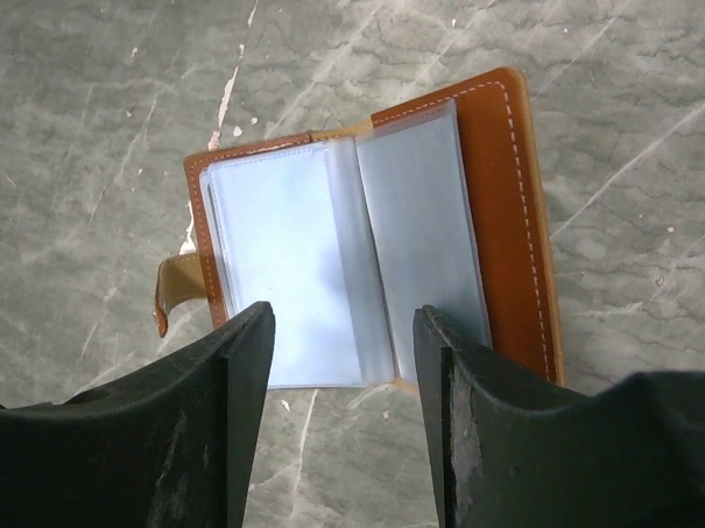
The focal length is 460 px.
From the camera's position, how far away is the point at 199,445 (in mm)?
90

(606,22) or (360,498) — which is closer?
(606,22)

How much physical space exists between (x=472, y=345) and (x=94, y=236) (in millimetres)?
193

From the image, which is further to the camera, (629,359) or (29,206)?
(29,206)

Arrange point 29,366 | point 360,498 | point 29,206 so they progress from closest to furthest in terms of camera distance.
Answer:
point 360,498
point 29,206
point 29,366

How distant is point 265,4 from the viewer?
17.6 cm

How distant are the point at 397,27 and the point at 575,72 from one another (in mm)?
64

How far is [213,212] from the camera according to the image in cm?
18.8

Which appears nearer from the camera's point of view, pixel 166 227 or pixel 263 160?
pixel 263 160

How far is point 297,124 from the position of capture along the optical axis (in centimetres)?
18.1

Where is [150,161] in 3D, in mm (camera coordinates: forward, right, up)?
(203, -90, 46)

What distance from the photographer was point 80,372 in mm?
240

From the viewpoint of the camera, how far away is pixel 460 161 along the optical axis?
5.27 inches

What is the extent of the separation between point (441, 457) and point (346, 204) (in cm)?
8.9

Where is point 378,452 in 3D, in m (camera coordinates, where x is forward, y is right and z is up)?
(0.200, 0.011, -0.082)

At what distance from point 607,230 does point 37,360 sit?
0.280 metres

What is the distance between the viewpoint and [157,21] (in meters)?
0.190

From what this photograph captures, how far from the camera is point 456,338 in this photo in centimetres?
11.0

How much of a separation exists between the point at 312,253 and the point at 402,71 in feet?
0.246

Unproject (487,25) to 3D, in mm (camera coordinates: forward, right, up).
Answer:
(156, 47, 83)

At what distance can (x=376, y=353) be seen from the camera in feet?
0.583

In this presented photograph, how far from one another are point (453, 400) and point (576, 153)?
10.5cm

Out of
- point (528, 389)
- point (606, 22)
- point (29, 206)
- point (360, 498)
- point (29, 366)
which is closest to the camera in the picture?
point (528, 389)
